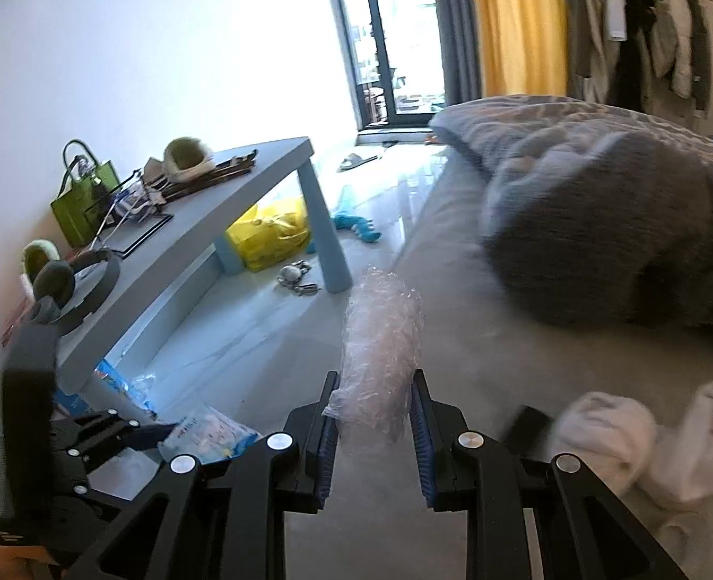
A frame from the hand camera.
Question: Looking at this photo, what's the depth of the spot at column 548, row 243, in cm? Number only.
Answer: 16.5

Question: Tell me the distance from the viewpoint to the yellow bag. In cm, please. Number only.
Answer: 109.9

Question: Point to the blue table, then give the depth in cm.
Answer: column 206, row 233, 48.5 centimetres

